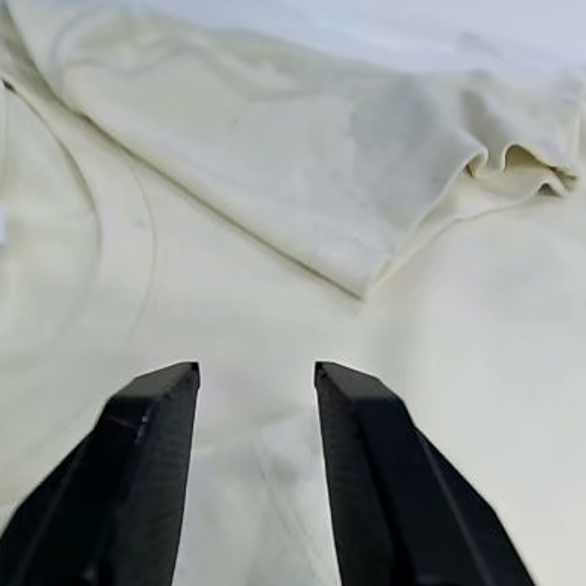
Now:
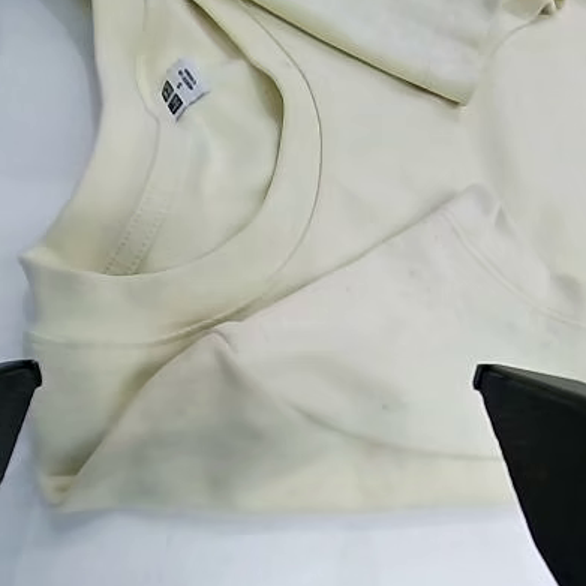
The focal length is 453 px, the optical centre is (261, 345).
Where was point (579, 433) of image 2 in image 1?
on the gripper
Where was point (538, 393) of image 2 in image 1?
on the gripper
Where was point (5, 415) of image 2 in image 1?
on the gripper
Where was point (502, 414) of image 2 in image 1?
on the gripper
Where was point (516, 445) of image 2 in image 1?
on the gripper
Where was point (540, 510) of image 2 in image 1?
on the gripper
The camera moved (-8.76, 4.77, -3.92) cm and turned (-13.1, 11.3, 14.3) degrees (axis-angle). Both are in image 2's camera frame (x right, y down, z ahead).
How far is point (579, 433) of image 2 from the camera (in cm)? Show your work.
Same point in image 1: it moves with the camera, so can't triangulate
Depth by eye ≈ 6.8 cm
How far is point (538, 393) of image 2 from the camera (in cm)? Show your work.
Same point in image 1: it moves with the camera, so can't triangulate
Depth by eye ≈ 7.8 cm
